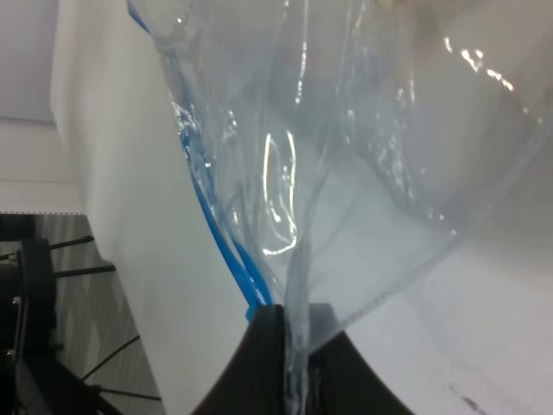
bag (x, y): [346, 174]
